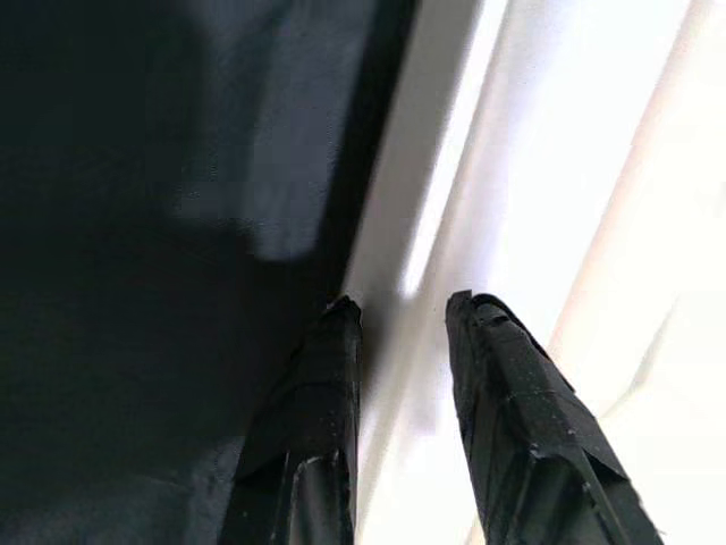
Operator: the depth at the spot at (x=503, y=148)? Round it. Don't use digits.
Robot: ten centimetres
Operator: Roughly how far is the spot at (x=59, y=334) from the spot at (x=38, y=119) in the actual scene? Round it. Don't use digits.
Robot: five centimetres
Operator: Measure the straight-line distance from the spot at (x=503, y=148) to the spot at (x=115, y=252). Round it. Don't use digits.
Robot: nine centimetres
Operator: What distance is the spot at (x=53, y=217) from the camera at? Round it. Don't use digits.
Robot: ten centimetres
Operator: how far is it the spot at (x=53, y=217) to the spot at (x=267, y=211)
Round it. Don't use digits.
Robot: four centimetres
